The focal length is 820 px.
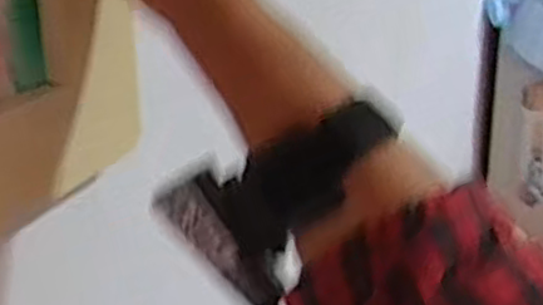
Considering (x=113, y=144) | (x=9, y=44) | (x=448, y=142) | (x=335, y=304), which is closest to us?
(x=335, y=304)

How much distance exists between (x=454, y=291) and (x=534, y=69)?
5.453 feet

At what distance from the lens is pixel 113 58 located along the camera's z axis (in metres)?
0.434

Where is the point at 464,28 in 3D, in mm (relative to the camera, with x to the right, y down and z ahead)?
(455, -292, 1893)

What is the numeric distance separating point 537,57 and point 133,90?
61.36 inches

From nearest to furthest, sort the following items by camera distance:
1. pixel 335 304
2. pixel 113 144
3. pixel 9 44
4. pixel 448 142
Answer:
pixel 335 304 < pixel 9 44 < pixel 113 144 < pixel 448 142

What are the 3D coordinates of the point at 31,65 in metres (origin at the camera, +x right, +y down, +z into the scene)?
(-0.105, -0.039, 0.379)

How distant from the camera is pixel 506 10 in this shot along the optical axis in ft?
5.959

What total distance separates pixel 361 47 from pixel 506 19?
0.408 m

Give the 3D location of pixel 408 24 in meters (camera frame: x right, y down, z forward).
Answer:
(0.333, -0.312, 1.975)

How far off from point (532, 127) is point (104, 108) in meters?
1.637

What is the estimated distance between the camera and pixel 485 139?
2.001 m

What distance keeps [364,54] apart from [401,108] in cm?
17.9

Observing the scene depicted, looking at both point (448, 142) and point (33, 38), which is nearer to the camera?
point (33, 38)

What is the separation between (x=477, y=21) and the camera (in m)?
1.866

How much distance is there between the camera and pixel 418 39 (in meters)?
1.979

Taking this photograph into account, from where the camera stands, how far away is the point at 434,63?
1.973 m

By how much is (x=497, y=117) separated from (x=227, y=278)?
5.623ft

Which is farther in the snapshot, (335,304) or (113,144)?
(113,144)

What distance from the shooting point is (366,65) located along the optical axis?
6.962ft

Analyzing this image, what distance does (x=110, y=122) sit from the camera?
445mm

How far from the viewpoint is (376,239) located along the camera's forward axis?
12.16 inches

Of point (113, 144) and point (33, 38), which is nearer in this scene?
point (33, 38)
